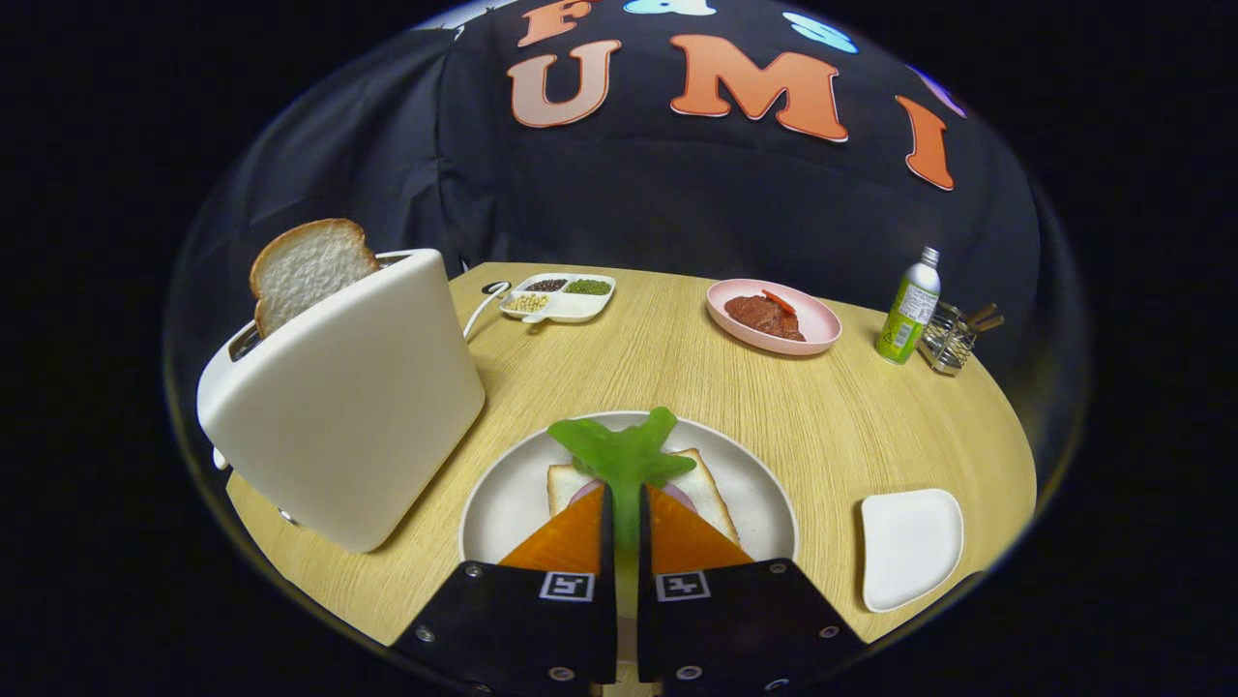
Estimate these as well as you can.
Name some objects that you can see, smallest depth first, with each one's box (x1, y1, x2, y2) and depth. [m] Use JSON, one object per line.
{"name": "white round plate", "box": [458, 411, 799, 563], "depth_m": 0.174}
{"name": "bread slice", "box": [547, 448, 740, 545], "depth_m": 0.181}
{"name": "brown meat", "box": [724, 296, 806, 342], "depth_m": 0.396}
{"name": "pink bowl", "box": [707, 279, 841, 355], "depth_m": 0.420}
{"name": "white divided tray", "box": [500, 273, 616, 323], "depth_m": 0.432}

